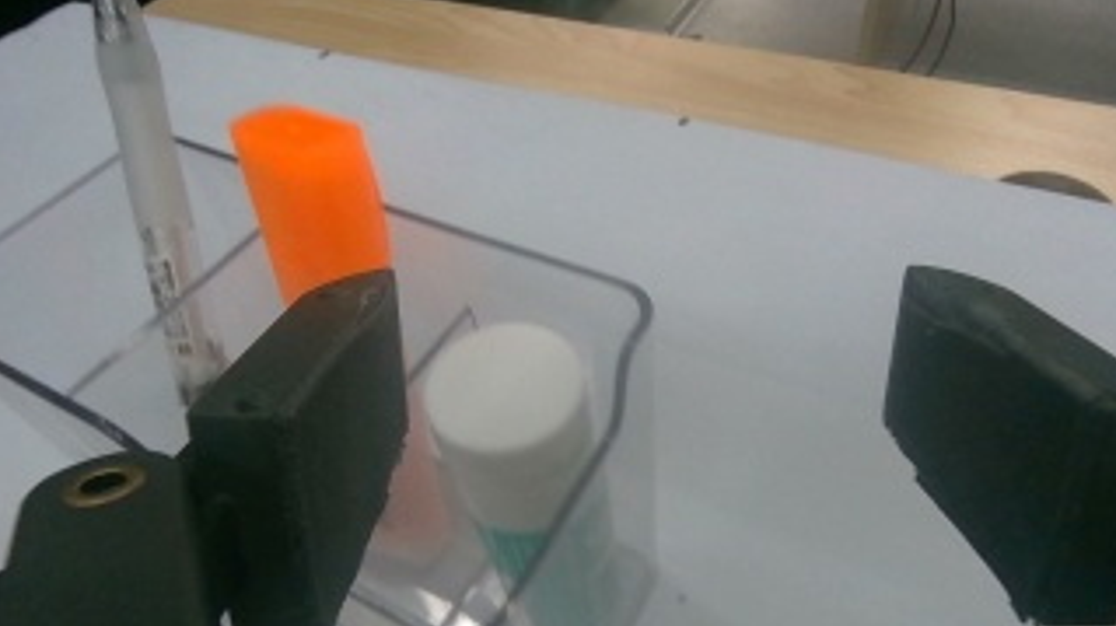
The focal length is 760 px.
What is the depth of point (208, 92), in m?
0.38
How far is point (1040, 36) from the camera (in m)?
1.65
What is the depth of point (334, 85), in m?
0.38
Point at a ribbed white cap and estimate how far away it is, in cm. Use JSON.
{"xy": [505, 386], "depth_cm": 12.1}
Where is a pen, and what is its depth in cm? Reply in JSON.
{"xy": [124, 43], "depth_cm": 15.4}
